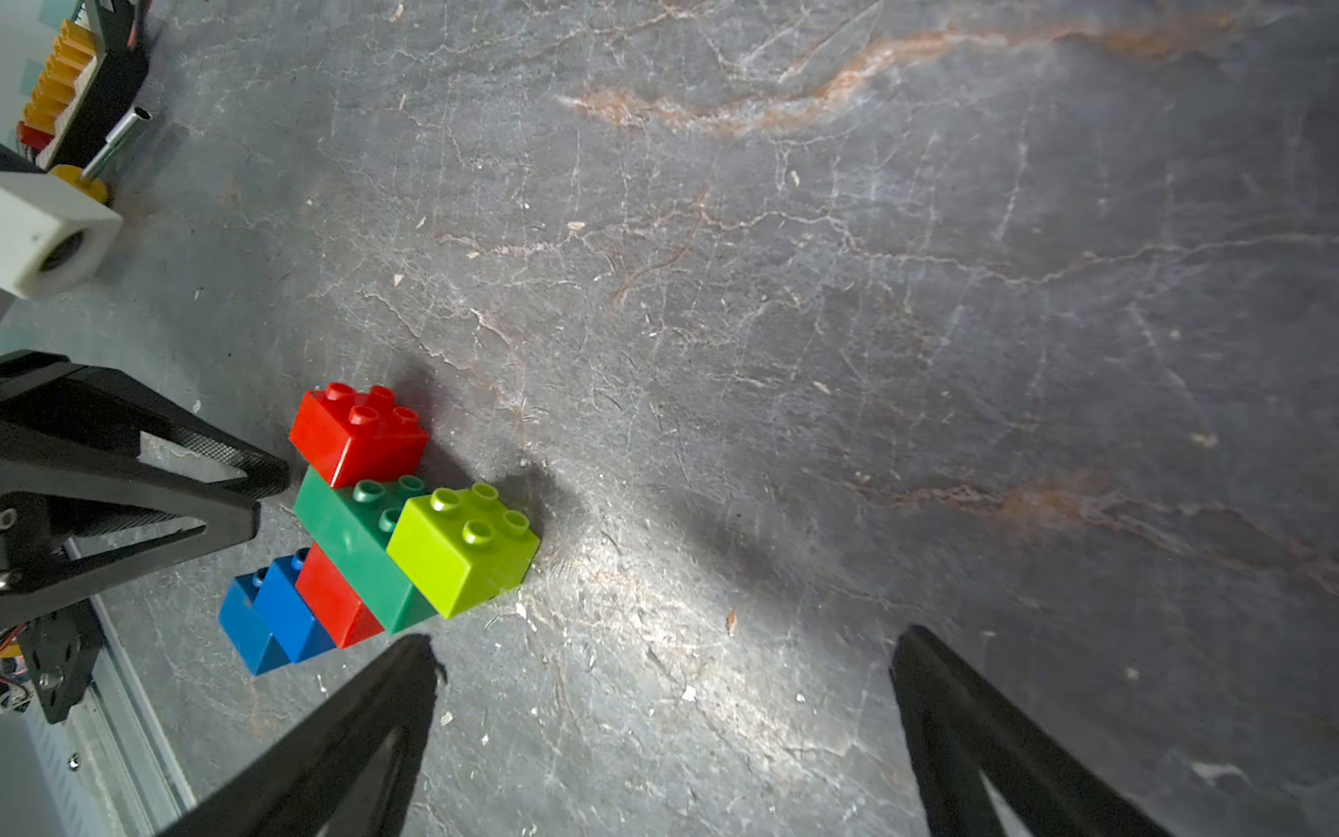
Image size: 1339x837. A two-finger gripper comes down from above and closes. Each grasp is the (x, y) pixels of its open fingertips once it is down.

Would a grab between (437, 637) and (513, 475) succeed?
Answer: Yes

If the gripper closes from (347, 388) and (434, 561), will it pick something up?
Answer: No

